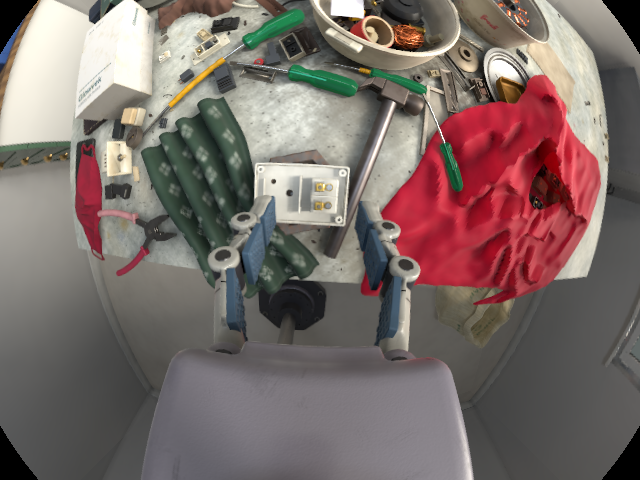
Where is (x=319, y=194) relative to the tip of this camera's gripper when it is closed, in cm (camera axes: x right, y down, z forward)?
(0.2, -3.7, 8.5)

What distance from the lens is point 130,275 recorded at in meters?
1.129

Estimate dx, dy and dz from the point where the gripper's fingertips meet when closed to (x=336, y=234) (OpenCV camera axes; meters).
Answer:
(0.023, 0.003, 0.138)

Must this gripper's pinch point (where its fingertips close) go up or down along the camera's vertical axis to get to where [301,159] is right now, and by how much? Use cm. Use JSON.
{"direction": "up", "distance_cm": 7.6}

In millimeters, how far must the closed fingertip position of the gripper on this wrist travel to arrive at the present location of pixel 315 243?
159

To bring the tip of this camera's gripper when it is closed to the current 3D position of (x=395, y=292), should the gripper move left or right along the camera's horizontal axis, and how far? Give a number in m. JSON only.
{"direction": "right", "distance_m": 0.033}

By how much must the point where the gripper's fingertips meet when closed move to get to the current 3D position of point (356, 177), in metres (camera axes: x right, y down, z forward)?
(0.046, -0.065, 0.117)

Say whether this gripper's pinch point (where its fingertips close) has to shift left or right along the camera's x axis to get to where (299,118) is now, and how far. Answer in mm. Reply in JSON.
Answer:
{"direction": "left", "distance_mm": 23}

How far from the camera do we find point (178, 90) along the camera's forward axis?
0.227 m

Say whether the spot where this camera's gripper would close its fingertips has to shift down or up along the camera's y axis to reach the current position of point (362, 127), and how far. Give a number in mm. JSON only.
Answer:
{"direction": "up", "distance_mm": 133}

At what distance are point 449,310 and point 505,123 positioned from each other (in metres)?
1.077

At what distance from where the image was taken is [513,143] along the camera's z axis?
0.208 metres

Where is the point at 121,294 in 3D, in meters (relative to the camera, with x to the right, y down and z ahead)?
(-1.501, 0.412, 1.178)

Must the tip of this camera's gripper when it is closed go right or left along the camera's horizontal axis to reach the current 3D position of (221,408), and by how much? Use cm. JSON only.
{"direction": "left", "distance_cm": 1.8}

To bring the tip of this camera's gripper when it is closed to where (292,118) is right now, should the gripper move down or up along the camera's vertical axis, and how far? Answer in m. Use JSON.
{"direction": "up", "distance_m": 0.143}

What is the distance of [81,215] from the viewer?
26.1 cm

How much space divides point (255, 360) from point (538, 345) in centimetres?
226.4

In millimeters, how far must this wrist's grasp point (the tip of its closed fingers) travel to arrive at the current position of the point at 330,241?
144

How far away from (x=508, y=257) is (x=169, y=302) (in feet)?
5.328

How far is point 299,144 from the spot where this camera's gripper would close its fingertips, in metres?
0.165
